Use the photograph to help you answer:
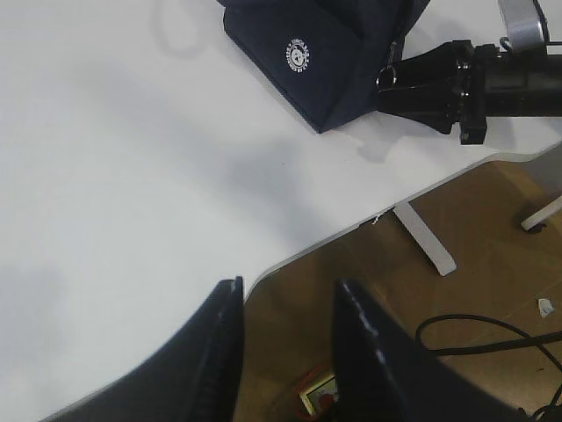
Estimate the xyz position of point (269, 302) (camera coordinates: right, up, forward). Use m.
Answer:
(-0.031, -0.273, 1.114)

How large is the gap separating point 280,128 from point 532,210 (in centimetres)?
116.5

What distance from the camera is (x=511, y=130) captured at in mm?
544

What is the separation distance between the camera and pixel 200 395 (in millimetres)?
66

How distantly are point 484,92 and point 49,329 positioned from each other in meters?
0.418

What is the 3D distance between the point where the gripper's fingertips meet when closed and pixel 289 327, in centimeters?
101.5

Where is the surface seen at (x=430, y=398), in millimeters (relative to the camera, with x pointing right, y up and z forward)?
(23, -31, 66)

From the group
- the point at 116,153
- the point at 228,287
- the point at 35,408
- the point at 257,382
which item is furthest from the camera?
the point at 257,382

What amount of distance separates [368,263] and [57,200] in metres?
0.926

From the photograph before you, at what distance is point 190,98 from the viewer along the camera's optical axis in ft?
1.692

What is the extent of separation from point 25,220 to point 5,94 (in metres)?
0.170

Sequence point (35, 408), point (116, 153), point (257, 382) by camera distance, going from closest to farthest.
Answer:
point (35, 408)
point (116, 153)
point (257, 382)

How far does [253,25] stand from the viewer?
49.7 cm

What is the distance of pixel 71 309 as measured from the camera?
1.240 feet

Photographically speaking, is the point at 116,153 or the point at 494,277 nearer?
the point at 116,153

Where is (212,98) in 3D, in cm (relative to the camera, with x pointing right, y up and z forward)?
(-8.2, 11.7, 51.9)

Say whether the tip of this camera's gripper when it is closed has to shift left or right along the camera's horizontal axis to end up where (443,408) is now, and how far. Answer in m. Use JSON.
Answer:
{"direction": "right", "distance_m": 0.021}

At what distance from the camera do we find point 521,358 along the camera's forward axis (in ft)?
3.772

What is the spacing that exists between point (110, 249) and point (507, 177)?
134.7cm

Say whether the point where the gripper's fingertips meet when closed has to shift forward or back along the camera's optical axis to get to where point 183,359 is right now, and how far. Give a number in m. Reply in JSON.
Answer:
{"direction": "back", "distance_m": 0.043}

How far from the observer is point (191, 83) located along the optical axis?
0.529m

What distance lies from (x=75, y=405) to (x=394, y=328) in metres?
0.342

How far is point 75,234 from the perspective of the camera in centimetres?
41.3

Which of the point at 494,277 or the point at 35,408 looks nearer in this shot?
the point at 35,408

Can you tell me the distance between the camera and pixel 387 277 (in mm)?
1196

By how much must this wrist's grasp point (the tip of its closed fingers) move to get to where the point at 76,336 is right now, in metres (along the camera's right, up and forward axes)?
(-0.174, -0.086, 0.246)
